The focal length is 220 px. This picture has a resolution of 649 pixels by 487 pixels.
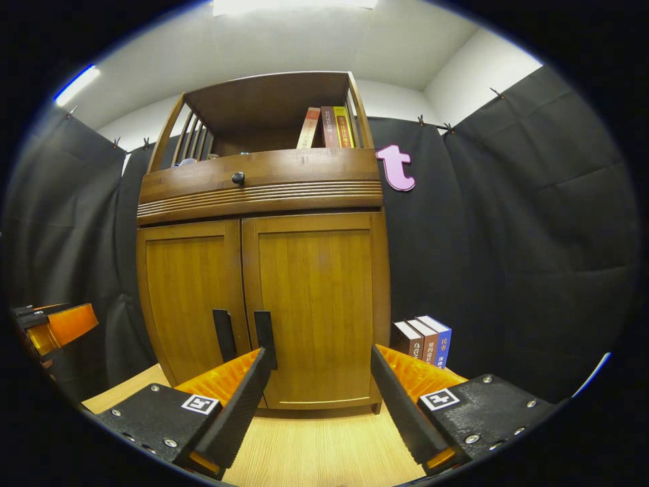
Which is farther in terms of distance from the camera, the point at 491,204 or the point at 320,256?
the point at 491,204

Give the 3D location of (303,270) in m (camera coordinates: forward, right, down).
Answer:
(0.400, -0.038, 0.058)

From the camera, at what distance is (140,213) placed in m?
0.37

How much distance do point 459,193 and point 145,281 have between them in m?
1.38

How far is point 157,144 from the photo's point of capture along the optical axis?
0.42 m

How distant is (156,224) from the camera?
0.38 meters

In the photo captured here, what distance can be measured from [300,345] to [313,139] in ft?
2.06

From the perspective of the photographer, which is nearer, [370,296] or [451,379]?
[451,379]

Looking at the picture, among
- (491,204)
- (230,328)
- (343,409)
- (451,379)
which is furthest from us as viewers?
(491,204)

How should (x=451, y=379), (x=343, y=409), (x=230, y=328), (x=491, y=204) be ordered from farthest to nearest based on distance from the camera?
(x=491, y=204) → (x=343, y=409) → (x=230, y=328) → (x=451, y=379)

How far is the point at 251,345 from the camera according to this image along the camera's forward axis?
1.272ft

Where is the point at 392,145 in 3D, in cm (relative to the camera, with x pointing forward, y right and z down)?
(98.8, 36.2, -58.0)

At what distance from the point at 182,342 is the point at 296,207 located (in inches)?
17.08

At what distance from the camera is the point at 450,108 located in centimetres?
116.0

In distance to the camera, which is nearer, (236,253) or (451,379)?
(451,379)

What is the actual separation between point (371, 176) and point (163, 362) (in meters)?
0.73

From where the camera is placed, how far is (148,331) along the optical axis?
0.36 m

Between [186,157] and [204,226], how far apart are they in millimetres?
422

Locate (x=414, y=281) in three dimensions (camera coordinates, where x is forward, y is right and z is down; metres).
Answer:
(0.934, 0.424, 0.199)

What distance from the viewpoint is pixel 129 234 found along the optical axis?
832 mm

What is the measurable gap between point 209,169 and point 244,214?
0.16 m

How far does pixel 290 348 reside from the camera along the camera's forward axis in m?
0.39

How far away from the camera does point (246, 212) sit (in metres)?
0.40
